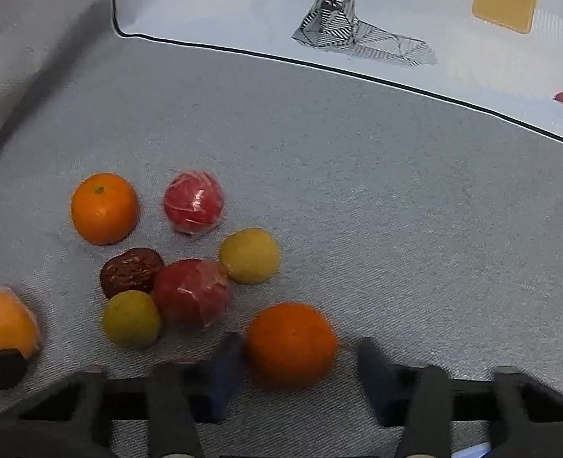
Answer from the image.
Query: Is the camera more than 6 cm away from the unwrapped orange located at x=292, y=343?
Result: Yes.
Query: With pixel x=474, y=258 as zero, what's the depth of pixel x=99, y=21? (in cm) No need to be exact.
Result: 11 cm.
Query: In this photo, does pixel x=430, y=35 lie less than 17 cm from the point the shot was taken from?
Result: No.
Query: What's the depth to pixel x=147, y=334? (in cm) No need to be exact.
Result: 17 cm.
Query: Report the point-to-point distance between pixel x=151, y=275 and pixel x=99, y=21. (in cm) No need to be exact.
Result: 26 cm.
